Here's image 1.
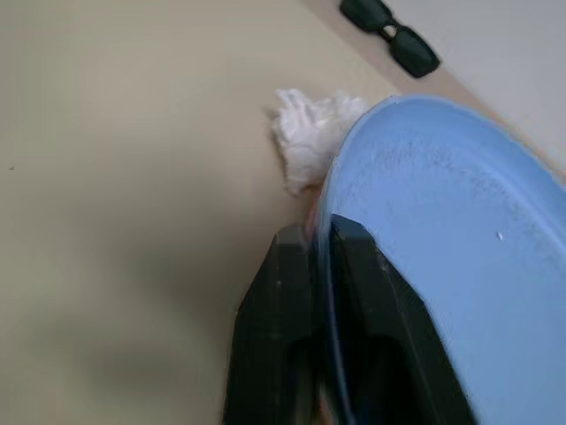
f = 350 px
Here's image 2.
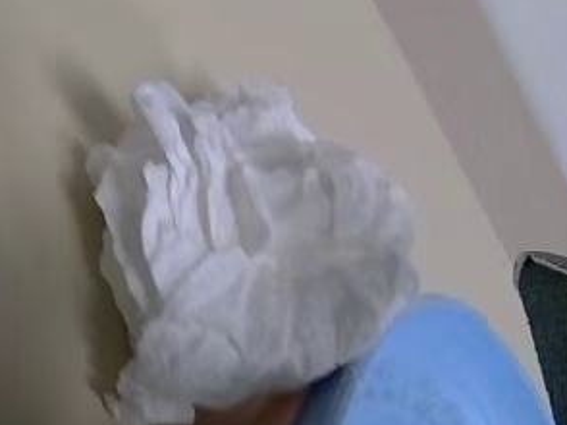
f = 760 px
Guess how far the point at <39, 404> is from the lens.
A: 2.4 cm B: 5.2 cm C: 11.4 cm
C
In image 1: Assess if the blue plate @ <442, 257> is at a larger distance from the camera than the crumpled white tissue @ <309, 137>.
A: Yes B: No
B
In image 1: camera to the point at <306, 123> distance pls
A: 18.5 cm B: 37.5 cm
A
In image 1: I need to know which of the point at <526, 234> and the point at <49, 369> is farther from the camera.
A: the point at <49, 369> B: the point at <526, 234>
B
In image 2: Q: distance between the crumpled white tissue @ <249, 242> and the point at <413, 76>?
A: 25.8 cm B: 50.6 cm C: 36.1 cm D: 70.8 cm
A
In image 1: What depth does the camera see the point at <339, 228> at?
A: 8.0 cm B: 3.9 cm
A
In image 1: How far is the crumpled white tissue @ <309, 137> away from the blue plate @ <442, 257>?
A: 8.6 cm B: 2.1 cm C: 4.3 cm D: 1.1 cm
A
